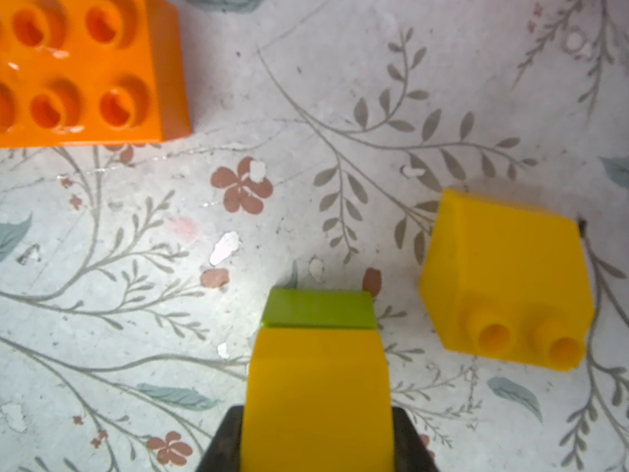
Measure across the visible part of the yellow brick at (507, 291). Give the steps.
Physical size: about 3.7 cm
Endpoints: (493, 358), (525, 207)
Size in the image = sqrt((525 - 493)^2 + (358 - 207)^2) = 154 px
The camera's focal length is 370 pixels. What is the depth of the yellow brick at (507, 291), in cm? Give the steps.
Depth = focal length * physical size / size in the image = 370 * 3.7 / 154 = 8.9 cm
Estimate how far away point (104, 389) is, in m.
0.131
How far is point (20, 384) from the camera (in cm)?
13.1
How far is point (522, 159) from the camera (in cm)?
10.5
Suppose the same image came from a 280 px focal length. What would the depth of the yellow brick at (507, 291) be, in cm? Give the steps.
Depth = focal length * physical size / size in the image = 280 * 3.7 / 154 = 6.7 cm
